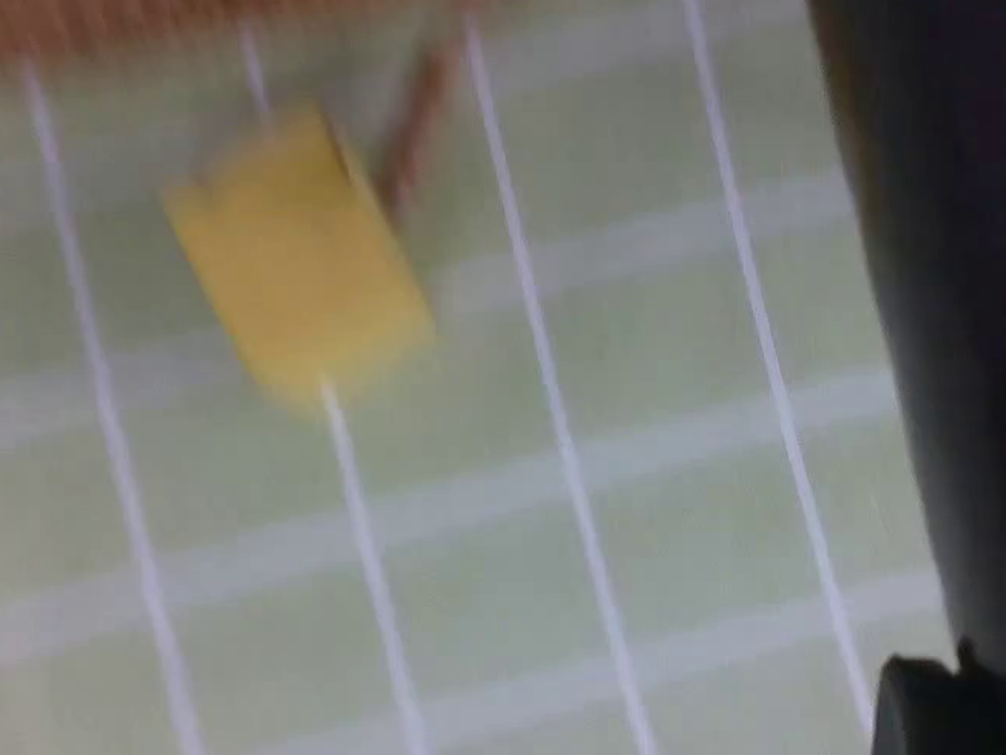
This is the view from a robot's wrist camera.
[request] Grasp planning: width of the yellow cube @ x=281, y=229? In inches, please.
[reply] 1.4
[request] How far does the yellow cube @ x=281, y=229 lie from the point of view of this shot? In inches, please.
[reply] 10.1
